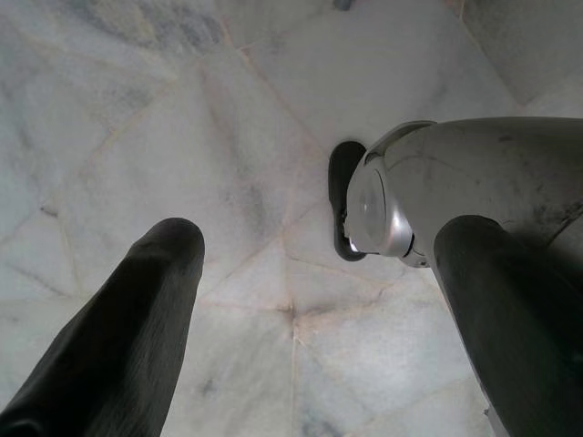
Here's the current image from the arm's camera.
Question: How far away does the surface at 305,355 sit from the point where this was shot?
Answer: It's roughly 64.9 centimetres from the lens.

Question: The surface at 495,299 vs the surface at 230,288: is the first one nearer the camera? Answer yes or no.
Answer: yes

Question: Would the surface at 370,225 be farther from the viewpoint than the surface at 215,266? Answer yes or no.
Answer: no

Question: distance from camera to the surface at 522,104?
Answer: Around 57.7 centimetres.

